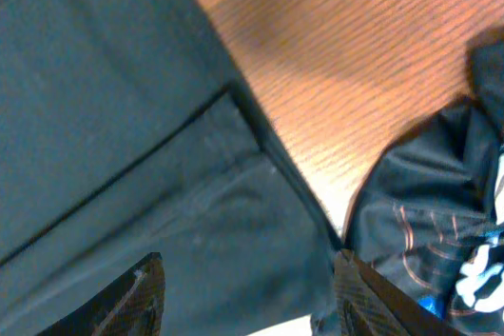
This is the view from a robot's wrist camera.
1. Of the left or right border of the picture, which does the printed garment located at [452, 222] sit away from?
left
2. Suppose the image is mirrored across its horizontal midline. Is the printed garment located at [452, 222] then left or right of centre?
right
